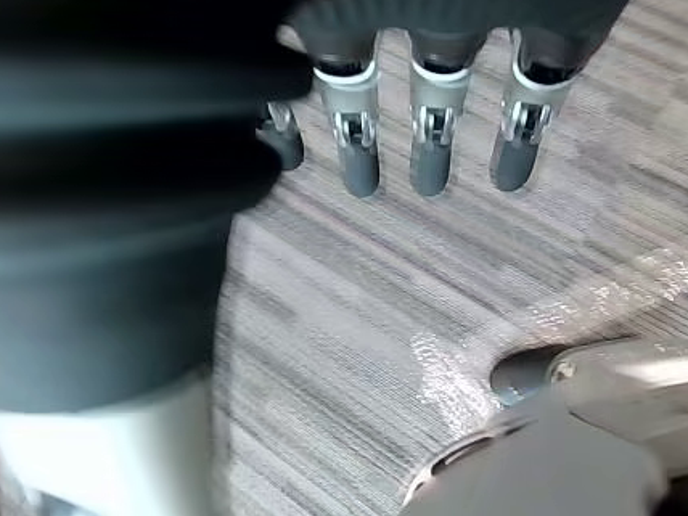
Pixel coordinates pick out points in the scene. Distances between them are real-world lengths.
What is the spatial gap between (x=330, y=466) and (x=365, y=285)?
0.226 meters

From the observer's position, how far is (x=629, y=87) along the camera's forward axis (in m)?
0.509

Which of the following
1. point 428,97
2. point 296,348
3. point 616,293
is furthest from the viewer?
point 296,348

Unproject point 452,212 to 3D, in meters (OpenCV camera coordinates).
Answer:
(0.127, -0.052, 0.565)

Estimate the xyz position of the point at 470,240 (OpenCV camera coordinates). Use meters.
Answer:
(0.146, -0.020, 0.553)

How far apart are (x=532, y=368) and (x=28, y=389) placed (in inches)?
18.78

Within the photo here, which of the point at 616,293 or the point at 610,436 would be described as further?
the point at 616,293

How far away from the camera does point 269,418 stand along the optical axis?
614mm

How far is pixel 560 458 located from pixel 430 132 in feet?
0.358

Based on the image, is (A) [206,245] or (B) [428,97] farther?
(B) [428,97]

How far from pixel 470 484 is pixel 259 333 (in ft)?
1.708

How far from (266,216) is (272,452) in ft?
0.993

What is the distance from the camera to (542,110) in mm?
128

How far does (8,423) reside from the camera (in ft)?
0.225

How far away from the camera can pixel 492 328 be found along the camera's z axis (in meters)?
0.529

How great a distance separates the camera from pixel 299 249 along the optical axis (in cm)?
63.0

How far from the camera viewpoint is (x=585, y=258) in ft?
1.647

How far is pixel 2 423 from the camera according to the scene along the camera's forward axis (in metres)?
0.069

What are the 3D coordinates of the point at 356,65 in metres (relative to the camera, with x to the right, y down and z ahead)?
(0.003, -0.043, 0.114)

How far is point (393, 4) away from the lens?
6.8 centimetres

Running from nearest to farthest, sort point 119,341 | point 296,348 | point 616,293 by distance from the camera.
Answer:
1. point 119,341
2. point 616,293
3. point 296,348

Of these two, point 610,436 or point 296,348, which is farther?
point 296,348

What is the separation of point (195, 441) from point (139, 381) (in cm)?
1.6
